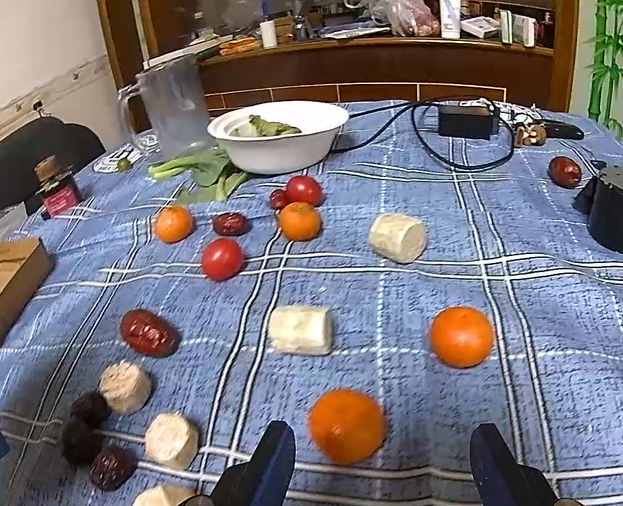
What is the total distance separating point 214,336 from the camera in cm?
24.1

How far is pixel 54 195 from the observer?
0.47 m

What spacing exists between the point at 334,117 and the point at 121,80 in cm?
131.3

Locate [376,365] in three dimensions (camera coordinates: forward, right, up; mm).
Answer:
(201, 34, -60)

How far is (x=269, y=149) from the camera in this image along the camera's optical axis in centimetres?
38.0

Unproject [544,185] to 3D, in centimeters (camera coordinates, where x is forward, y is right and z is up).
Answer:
(33.4, 22.2, 7.6)

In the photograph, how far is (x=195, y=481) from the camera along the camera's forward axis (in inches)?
6.42

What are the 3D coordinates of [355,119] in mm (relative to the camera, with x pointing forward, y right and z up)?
(541, 56, 193)

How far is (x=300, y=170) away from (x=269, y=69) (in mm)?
710

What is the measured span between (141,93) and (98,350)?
352 millimetres

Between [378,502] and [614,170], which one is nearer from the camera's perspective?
[378,502]

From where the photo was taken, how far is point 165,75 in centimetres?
43.5

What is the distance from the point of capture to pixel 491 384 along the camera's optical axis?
7.04 inches

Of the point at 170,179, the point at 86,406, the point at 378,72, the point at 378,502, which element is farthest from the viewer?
the point at 378,72

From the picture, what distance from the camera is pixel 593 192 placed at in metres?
0.27

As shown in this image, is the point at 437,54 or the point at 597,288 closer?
the point at 597,288

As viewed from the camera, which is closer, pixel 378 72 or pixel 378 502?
pixel 378 502

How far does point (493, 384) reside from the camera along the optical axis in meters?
0.18

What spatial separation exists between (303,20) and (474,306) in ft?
3.47

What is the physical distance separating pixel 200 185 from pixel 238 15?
1045mm

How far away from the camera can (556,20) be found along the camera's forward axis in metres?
0.63

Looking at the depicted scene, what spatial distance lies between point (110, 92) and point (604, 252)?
184.9cm

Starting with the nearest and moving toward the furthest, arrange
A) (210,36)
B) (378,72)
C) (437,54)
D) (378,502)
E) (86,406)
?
(378,502) < (86,406) < (437,54) < (378,72) < (210,36)
